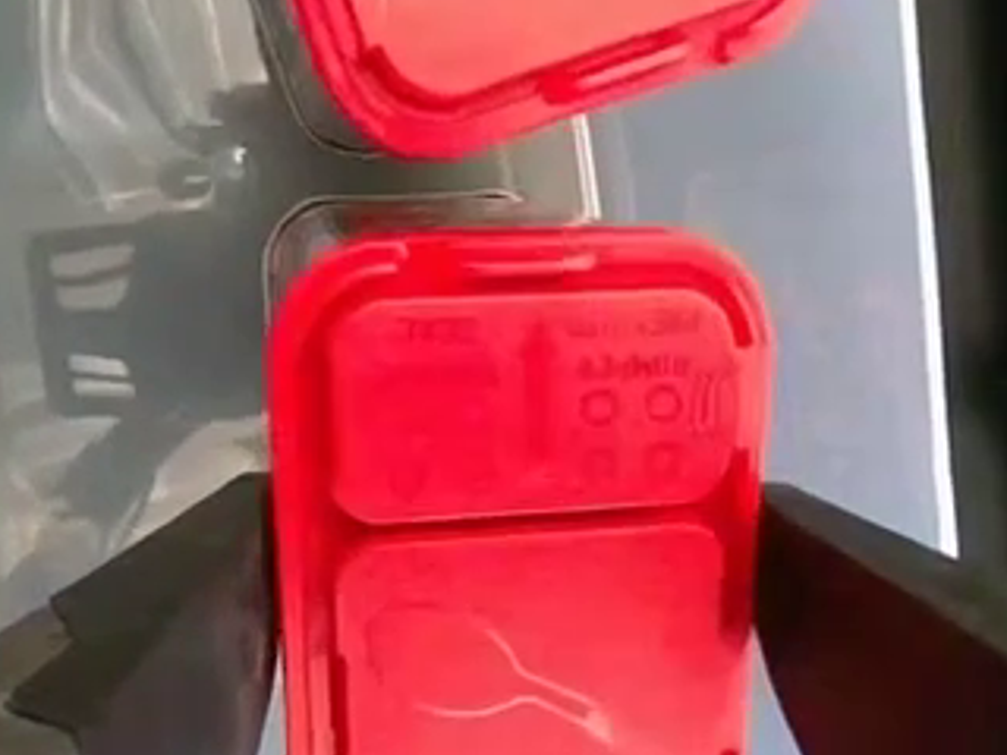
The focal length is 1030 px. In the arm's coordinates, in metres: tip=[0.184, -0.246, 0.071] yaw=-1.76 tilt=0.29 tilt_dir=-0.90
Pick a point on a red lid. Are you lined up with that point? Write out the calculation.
Red lid: at (520, 369)
Spot straight below the gripper: (529, 522)
Error right in the image ≈ -0.007 m
Error up in the image ≈ 0.019 m
Image right, in the arm's axes = (cos(yaw), sin(yaw)) = (cos(-1.76), sin(-1.76)) = (-0.188, -0.982)
Image up, in the arm's axes = (-sin(yaw), cos(yaw)) = (0.982, -0.188)
Move = error right × image right + error up × image up = -0.007 × (-0.188, -0.982) + 0.019 × (0.982, -0.188) = (0.020, 0.003) m
Target = tip + move = (0.184, -0.246) + (0.020, 0.003) = (0.204, -0.243) m
Distance to move = √(0.020² + 0.003²) = 0.02022 m
Lined up (within 0.02 m)? 0.02022 ≥ 0.02, so no
